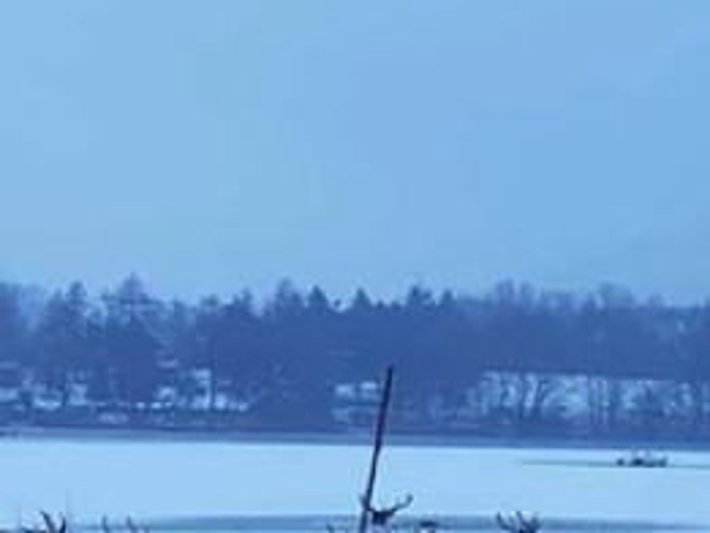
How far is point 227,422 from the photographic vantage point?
2835 inches

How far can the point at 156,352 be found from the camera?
63.6 m

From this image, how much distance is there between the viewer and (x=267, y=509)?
99.6ft

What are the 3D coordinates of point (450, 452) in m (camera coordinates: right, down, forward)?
(2.32, 4.54, 60.71)

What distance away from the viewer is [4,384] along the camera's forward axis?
72.5 metres

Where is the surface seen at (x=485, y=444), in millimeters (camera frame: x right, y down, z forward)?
(3686, 5030, 70293)

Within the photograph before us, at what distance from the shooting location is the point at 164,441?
2446 inches

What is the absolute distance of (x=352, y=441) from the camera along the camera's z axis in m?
63.3

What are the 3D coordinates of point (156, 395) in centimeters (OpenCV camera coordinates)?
(-540, 352, 6802)

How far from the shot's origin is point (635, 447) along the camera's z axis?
7087 cm

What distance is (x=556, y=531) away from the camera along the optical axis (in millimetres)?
26945

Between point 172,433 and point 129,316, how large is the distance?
4.52m

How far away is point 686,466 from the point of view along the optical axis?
178 ft
